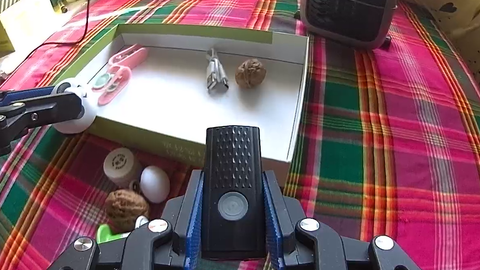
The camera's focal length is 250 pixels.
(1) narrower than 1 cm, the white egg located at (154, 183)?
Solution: No
